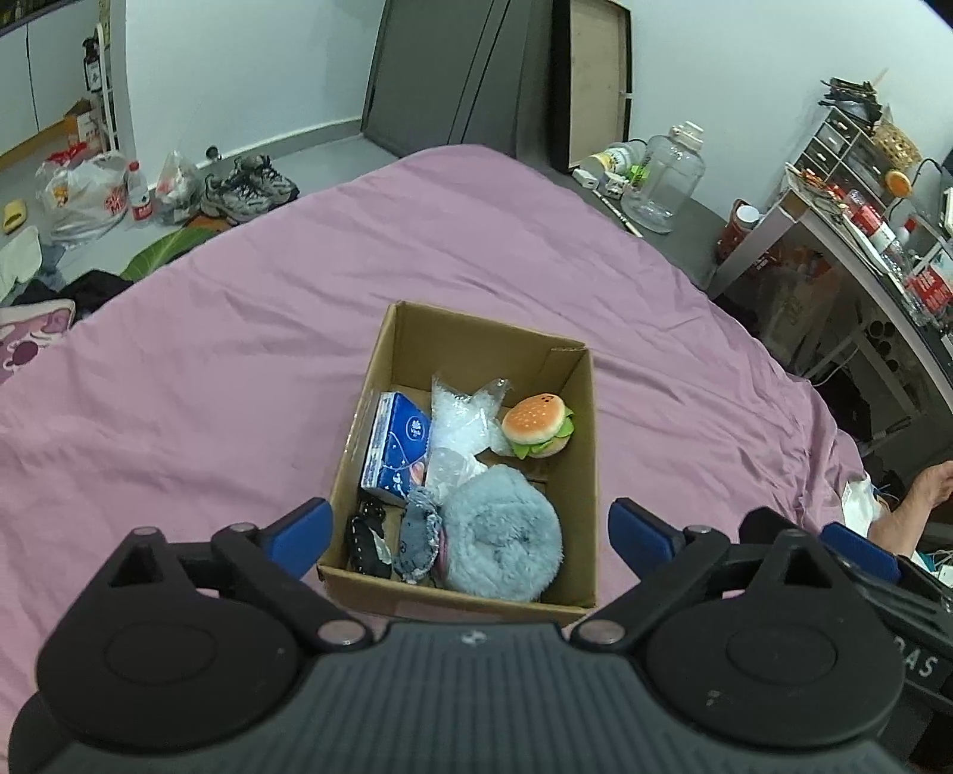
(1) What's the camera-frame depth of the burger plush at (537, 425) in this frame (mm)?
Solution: Roughly 306 millimetres.
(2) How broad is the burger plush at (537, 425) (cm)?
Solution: About 5 centimetres.
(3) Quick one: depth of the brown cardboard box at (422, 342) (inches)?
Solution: Looks like 13 inches.
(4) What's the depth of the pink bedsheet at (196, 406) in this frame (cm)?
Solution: It's roughly 32 centimetres from the lens.
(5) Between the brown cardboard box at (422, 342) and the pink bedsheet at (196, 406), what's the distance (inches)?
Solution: Roughly 8 inches.
